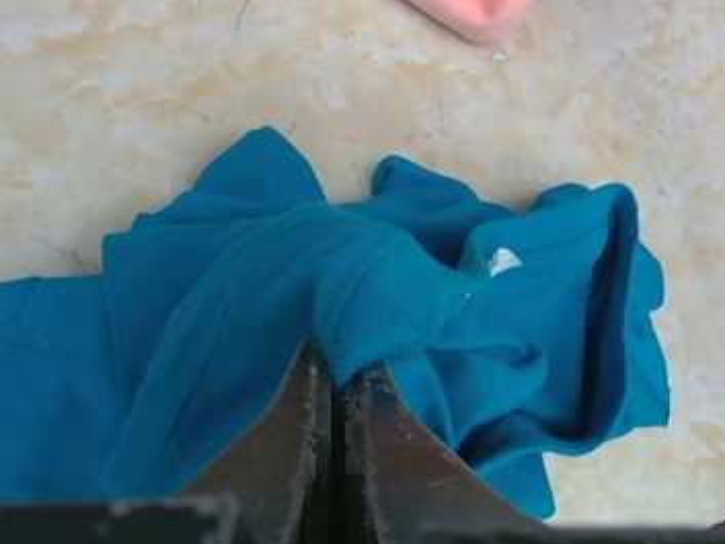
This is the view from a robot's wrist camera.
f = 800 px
Measured from the camera, pixel column 167, row 226 is 27.4 centimeters away.
The estimated depth of pixel column 403, row 198 from the camera is 34.6 centimeters.
Out of pixel column 668, row 290 and pixel column 329, row 290, the one further from the camera is pixel column 668, row 290.
The camera is separated from pixel column 42, row 1 by 30.8 centimeters.
Measured point to point, pixel column 329, row 290 and pixel column 668, row 290 are 34.6 centimeters apart.
The picture puts pixel column 204, row 118 at a depth of 33.1 centimeters.
